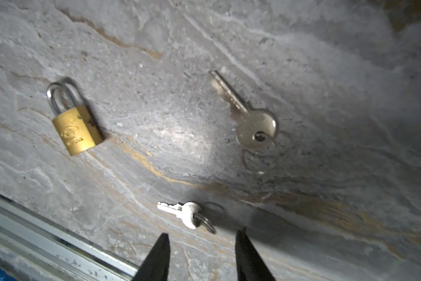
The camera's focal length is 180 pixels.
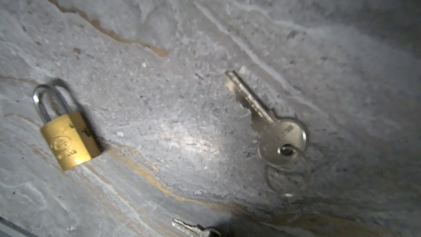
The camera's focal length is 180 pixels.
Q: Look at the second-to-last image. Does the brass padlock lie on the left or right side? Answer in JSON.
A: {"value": "left"}
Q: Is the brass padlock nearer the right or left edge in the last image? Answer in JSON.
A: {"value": "left"}
